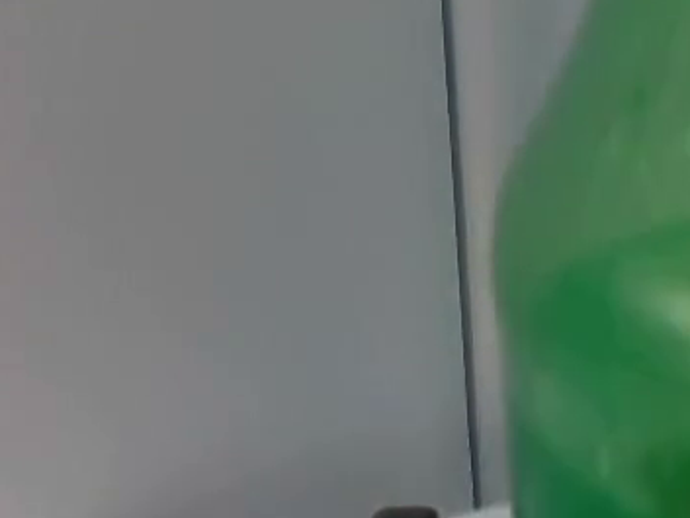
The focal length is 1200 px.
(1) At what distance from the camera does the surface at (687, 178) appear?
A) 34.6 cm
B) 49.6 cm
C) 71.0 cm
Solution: A
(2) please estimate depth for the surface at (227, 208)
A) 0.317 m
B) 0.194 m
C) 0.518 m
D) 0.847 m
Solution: A
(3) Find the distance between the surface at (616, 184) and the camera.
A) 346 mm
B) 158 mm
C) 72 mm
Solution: A
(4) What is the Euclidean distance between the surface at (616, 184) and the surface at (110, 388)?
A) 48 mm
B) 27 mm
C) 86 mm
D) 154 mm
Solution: D
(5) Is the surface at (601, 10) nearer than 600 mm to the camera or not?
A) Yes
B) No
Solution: A
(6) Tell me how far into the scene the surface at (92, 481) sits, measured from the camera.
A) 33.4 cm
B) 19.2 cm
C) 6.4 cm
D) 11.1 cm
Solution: A
